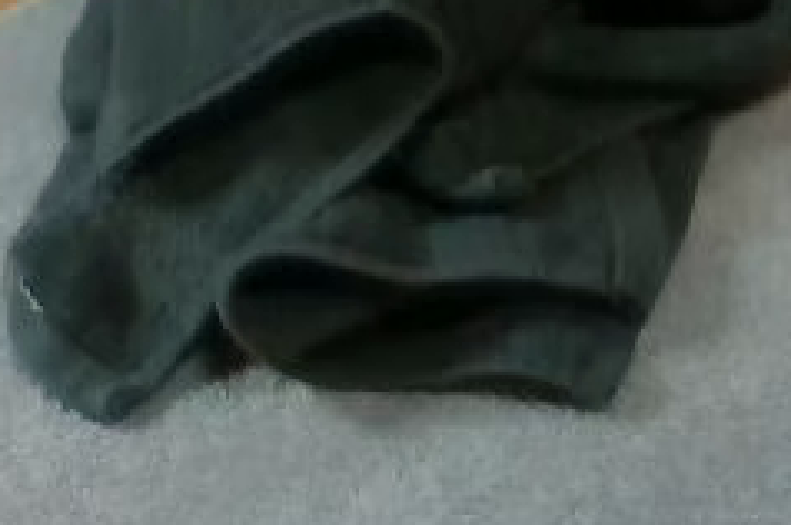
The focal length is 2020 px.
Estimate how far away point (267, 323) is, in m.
0.535
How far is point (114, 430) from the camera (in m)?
0.540
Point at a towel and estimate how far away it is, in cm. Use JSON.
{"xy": [400, 104], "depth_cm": 55.7}
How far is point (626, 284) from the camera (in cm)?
55.5
